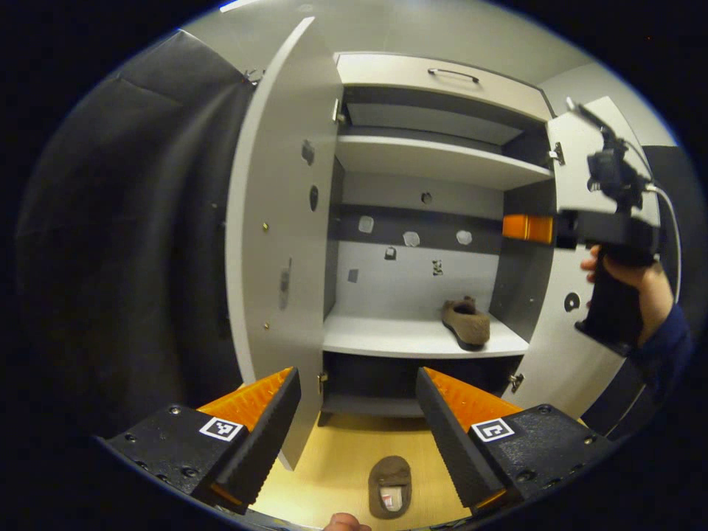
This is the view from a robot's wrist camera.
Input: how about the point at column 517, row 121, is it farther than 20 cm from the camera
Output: Yep
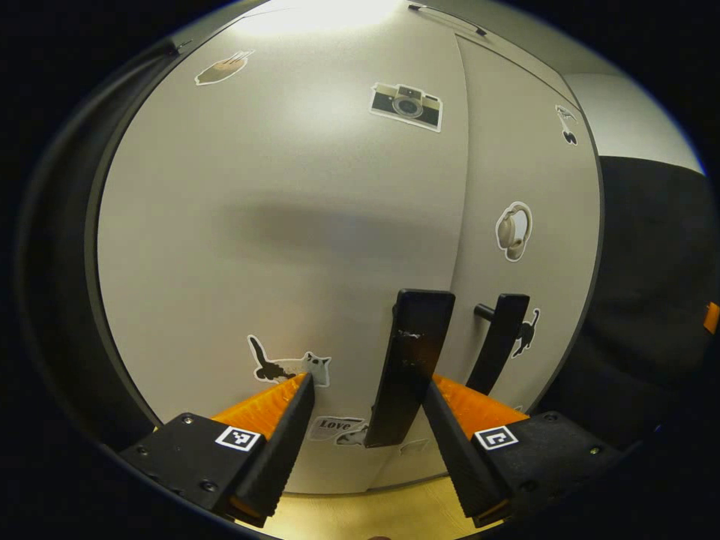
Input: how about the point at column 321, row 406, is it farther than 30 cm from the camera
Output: Nope
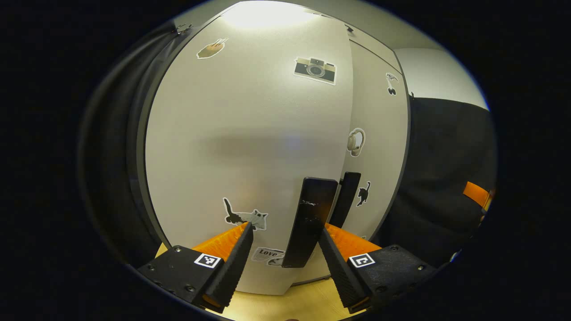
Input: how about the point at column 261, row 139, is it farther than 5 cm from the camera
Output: Yep
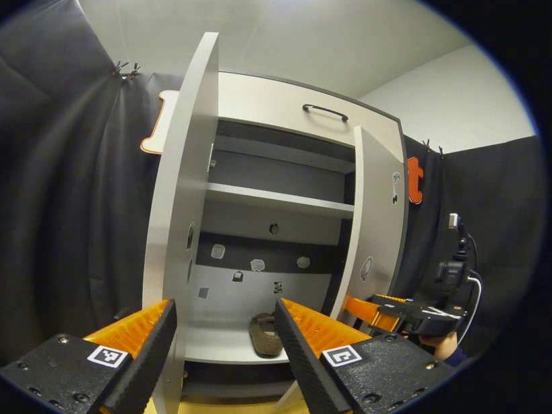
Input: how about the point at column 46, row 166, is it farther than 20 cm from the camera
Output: Yep
